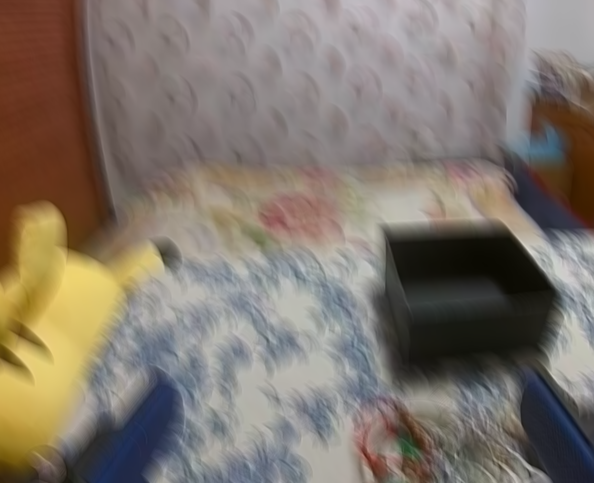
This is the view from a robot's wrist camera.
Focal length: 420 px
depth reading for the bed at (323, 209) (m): 1.30
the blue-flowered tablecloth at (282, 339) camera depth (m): 0.35
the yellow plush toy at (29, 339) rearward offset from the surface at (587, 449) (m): 0.44
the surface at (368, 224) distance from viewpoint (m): 1.20
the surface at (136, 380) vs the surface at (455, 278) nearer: surface at (136, 380)
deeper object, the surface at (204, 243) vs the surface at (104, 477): surface at (204, 243)
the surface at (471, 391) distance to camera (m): 0.28
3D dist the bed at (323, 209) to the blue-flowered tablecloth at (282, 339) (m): 0.97
